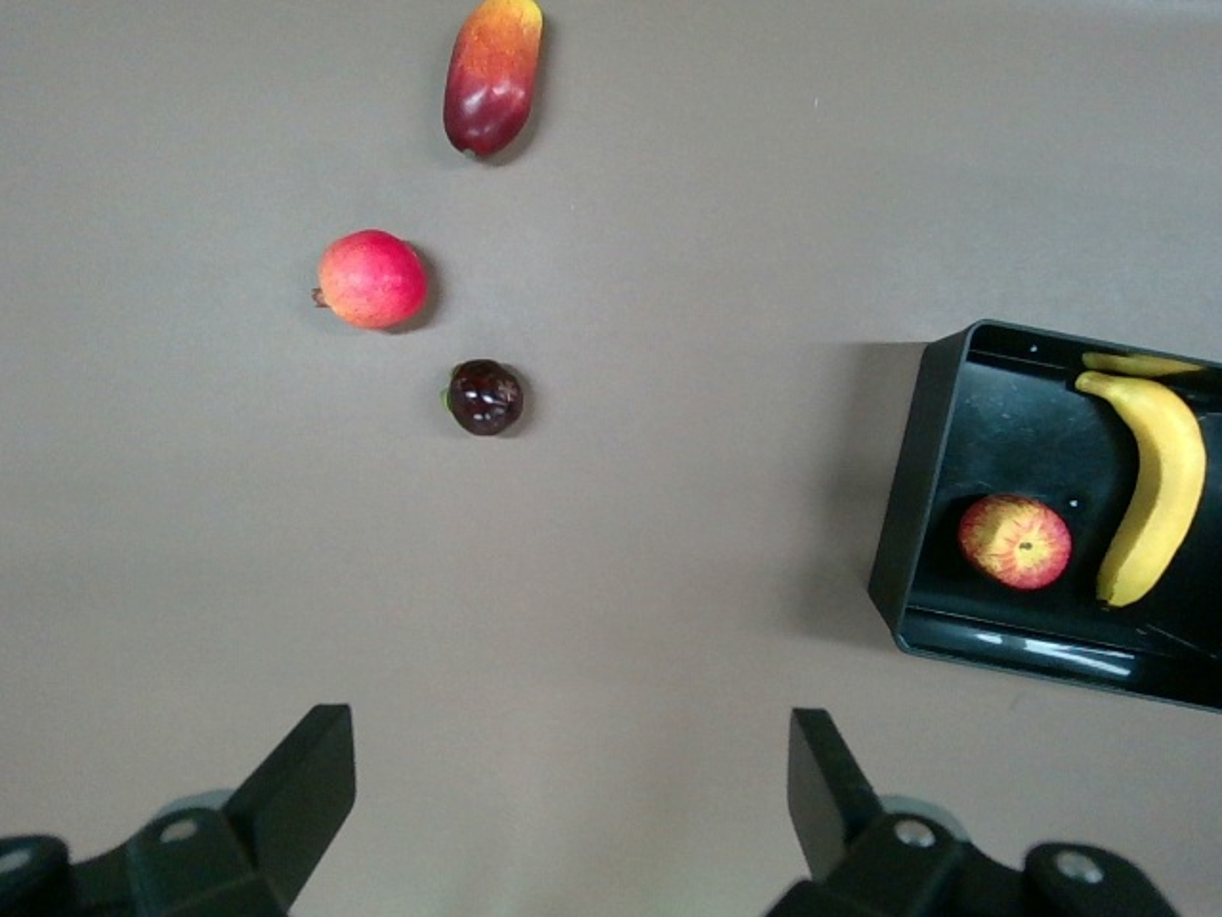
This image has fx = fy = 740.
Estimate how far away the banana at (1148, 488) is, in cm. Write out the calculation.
Actual size ≈ 15.8 cm
Opposite edges: (1136, 379), (1158, 578)
Apparent size = √((1158 − 1136)² + (578 − 379)²) = 200 px
Distance = focal length × actual size ÷ apparent size = 740 × 15.8 ÷ 200 = 58.5 cm
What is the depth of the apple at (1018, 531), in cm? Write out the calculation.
Actual size ≈ 6.8 cm
Opposite edges: (995, 579), (1035, 499)
Apparent size = √((1035 − 995)² + (579 − 499)²) = 89 px
Distance = focal length × actual size ÷ apparent size = 740 × 6.8 ÷ 89 = 56.5 cm
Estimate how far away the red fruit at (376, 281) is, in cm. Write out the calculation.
Actual size ≈ 7.9 cm
Opposite edges: (324, 252), (419, 306)
Apparent size = √((419 − 324)² + (306 − 252)²) = 109 px
Distance = focal length × actual size ÷ apparent size = 740 × 7.9 ÷ 109 = 53.6 cm
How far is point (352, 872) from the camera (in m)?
0.684
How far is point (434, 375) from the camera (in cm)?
62.4
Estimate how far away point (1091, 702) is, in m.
0.634
